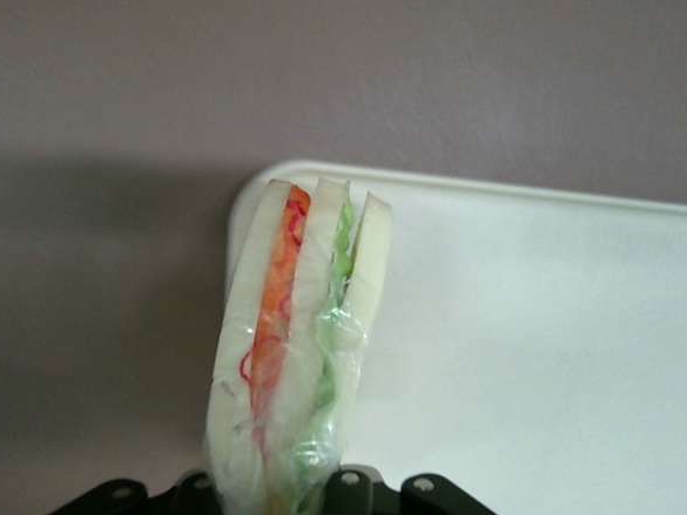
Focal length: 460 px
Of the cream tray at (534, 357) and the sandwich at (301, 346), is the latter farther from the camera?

no

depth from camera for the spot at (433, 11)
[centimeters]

21.1 centimeters

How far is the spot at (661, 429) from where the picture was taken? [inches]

10.6 inches

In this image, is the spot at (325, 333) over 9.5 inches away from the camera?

no

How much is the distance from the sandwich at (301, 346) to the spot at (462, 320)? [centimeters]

14.4 centimeters

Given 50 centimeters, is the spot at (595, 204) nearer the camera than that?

yes

